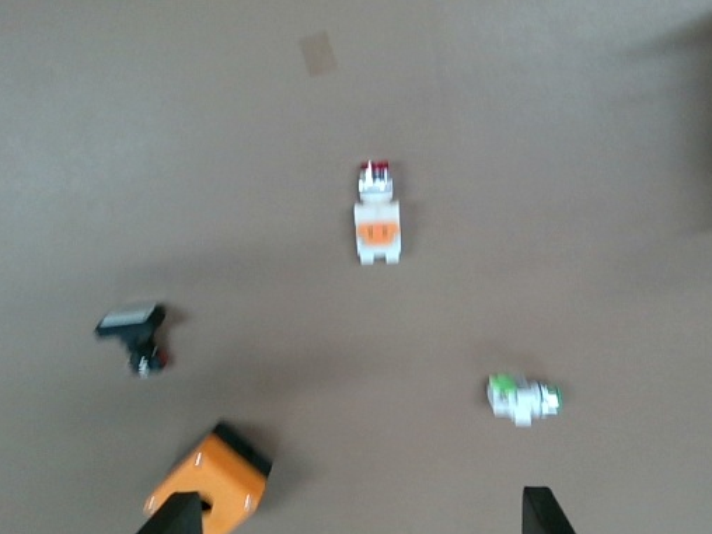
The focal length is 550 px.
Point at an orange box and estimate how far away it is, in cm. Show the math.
Position in the image: (224, 471)
Opposite edges: (181, 463), (244, 520)
Apparent span = √((244 - 181)² + (520 - 463)²) = 85 px
Real span ≈ 7.7 cm
Distance from the camera = focal length × real span / apparent span = 550 × 7.7 / 85 = 49.8 cm
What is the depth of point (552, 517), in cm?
13.0
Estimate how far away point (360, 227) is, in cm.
44.8
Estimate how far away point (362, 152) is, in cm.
45.6
